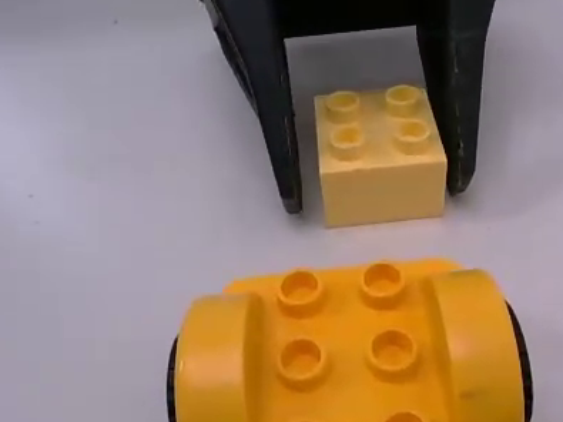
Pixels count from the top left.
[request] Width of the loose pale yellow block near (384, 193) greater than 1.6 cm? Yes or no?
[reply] Yes
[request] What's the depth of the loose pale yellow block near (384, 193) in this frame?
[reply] 146 mm
